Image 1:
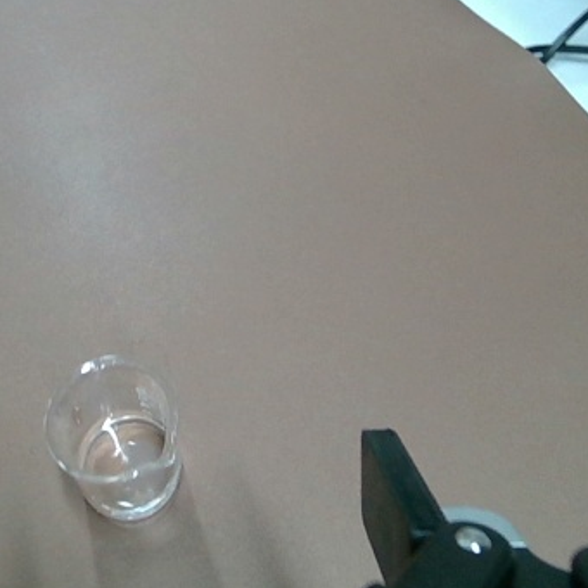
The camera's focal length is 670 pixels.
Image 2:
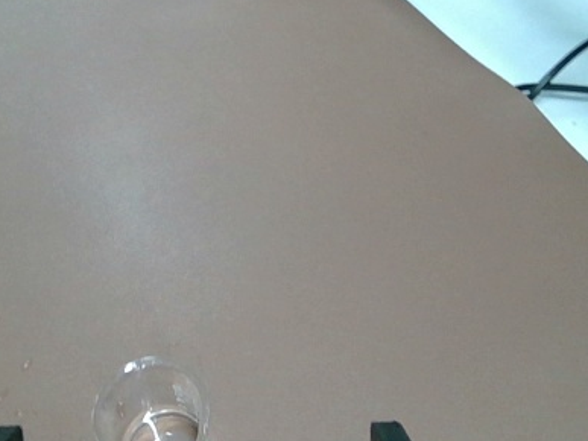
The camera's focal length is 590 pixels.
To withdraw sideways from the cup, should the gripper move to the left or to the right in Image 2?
right

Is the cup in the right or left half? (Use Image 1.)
left

